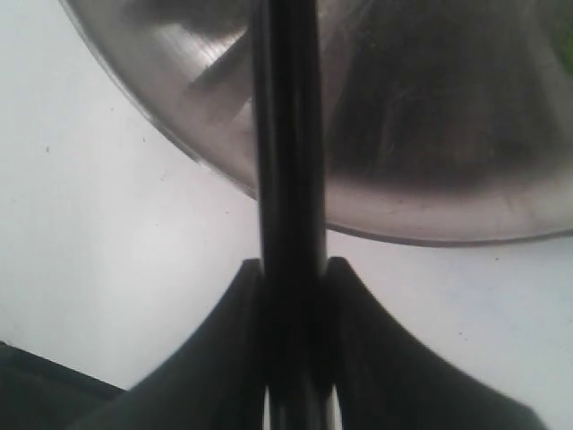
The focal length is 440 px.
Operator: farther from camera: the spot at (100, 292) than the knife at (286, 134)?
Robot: Yep
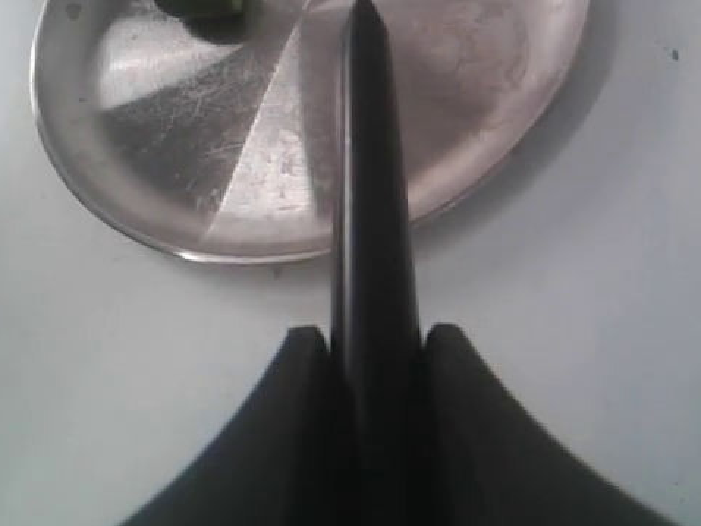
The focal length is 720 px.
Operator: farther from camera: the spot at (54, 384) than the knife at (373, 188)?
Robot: Yep
